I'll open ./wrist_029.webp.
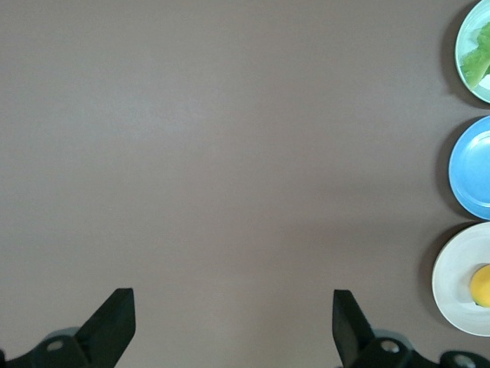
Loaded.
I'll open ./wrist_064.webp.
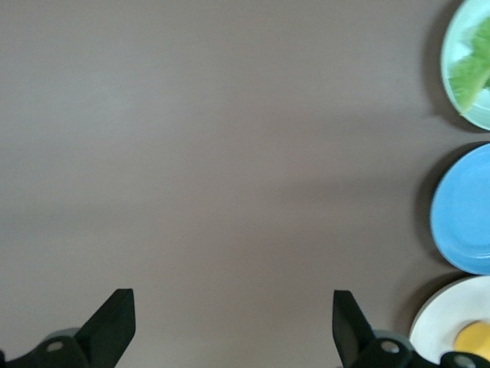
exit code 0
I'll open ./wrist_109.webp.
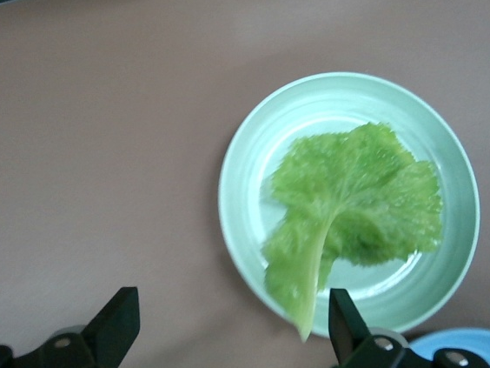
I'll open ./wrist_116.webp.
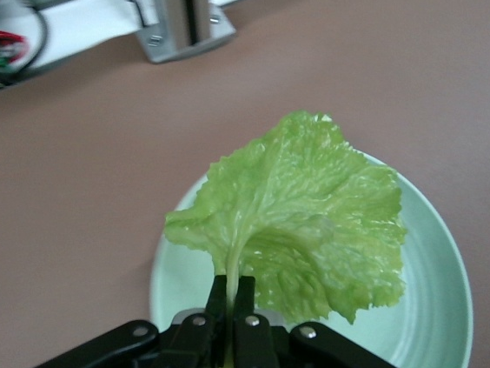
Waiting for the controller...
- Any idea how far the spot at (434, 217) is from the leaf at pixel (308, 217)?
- 5.1 inches
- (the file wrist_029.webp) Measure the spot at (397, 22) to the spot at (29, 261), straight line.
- 32.8 inches
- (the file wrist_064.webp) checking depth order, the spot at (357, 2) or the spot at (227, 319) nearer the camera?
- the spot at (357, 2)
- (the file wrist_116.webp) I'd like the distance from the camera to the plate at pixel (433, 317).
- 8.5 inches
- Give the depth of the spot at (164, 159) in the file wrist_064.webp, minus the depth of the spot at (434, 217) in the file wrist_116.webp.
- 9.2 inches
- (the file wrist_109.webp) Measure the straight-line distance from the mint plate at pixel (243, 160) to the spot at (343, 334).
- 6.0 inches
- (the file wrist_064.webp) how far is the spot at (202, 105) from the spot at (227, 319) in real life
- 12.6 inches
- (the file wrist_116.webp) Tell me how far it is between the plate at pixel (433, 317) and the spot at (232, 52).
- 10.4 inches
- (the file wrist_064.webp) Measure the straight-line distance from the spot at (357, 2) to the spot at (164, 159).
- 12.8 inches
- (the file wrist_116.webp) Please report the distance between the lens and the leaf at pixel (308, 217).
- 6.0 inches
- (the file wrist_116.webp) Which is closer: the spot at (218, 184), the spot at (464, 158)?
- the spot at (218, 184)
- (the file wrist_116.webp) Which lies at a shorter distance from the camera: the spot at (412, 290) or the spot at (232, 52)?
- the spot at (412, 290)
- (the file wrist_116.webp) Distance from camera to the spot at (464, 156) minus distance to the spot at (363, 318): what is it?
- 2.4 inches
